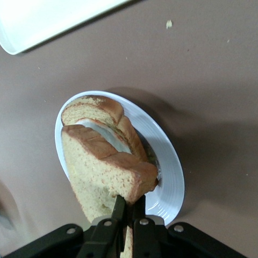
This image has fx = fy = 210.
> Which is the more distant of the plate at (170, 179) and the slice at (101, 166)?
The plate.
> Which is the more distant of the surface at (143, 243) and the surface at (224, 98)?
The surface at (224, 98).
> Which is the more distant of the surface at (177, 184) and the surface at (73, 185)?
The surface at (177, 184).
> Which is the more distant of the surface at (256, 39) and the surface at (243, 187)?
The surface at (243, 187).
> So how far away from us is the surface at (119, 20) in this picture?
About 23.5 cm.
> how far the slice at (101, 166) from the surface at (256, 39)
About 16.8 cm.
